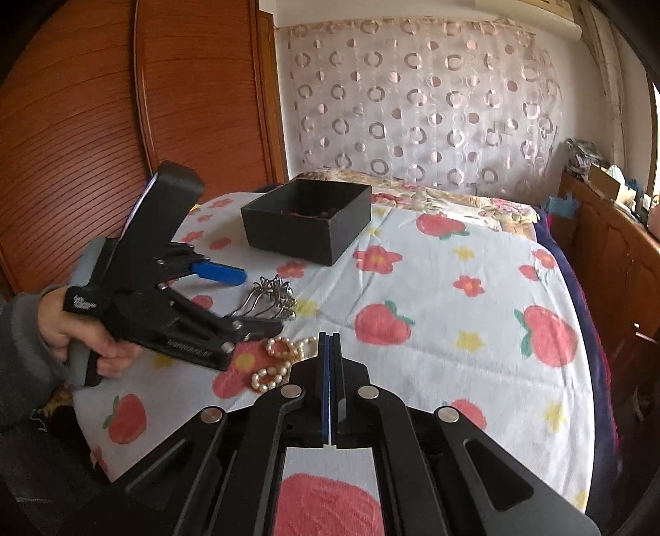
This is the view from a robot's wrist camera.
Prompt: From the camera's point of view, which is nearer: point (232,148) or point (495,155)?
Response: Point (232,148)

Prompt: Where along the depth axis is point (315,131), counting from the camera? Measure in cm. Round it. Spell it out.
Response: Two hundred two centimetres

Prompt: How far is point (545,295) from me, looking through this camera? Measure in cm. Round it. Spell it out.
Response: Twenty-one centimetres

